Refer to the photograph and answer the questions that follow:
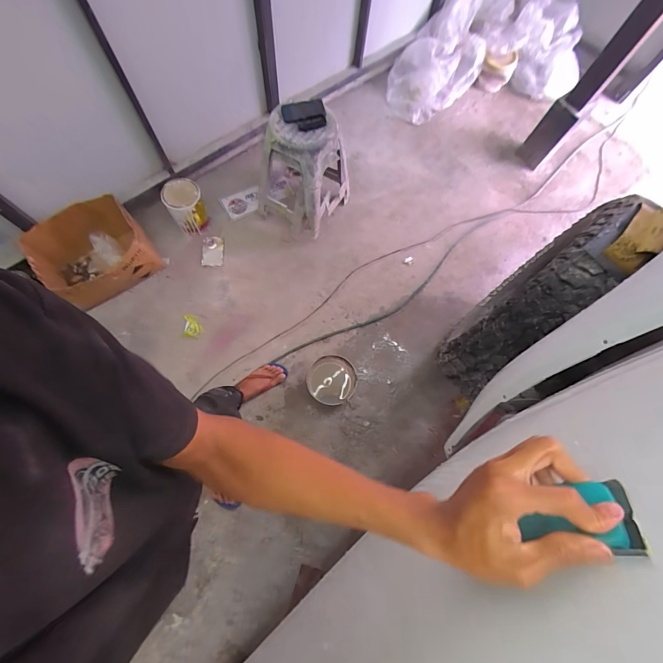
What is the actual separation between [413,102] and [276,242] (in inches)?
46.63

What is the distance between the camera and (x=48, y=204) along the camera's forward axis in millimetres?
1465

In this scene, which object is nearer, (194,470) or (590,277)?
(194,470)

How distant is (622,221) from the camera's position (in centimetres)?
81.8

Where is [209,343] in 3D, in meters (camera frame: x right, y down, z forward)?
(-0.573, 0.057, 1.535)

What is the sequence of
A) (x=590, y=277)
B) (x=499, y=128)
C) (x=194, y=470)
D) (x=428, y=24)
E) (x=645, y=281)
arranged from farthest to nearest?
(x=499, y=128)
(x=428, y=24)
(x=590, y=277)
(x=645, y=281)
(x=194, y=470)

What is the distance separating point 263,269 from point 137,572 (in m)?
1.537

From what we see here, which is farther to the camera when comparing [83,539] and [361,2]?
[361,2]

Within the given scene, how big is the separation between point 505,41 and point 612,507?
2.594 metres

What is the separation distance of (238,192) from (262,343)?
0.892m

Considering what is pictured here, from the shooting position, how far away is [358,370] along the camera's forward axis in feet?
5.023

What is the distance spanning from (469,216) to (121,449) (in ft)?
6.647

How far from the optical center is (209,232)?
5.607ft

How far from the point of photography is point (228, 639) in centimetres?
119.1

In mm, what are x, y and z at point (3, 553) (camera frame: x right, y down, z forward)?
(-169, 114, 168)

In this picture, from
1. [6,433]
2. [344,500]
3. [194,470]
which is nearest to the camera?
[6,433]

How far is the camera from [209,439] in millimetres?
353

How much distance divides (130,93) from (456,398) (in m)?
1.783

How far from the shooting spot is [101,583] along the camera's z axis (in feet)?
0.811

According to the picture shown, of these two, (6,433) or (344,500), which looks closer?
(6,433)

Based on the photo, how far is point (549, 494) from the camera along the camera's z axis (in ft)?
0.816

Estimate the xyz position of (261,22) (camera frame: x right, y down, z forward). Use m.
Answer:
(-0.277, -1.218, 1.289)

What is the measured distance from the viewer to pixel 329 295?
169.1 cm
